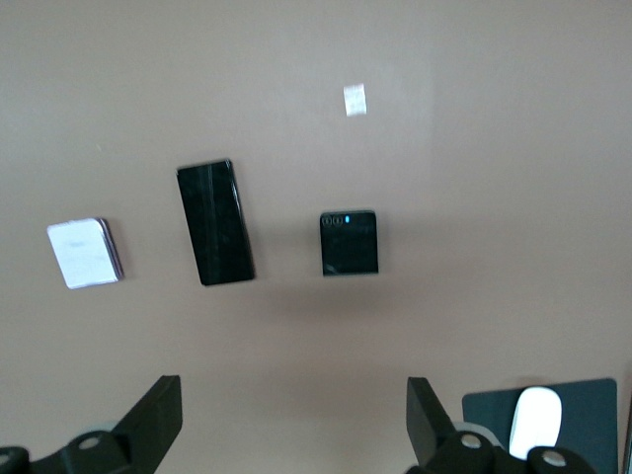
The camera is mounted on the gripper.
- what is distance of the black flip phone to the camera
(in cm) Just the number. If something is missing from the image, reply "absent".
= 47.9
- What's the depth of pixel 182,291 in this frame in cm? Just the number.
= 52.1
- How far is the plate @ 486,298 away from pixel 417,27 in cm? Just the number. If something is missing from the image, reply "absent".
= absent
- Checking: how far is the slab phone @ 215,224 from pixel 134,154 in cm? Just the number. If something is missing from the image, reply "absent".
= 13.5
- What distance separates pixel 205,77 from pixel 514,29 in cm? Just the number.
= 36.0
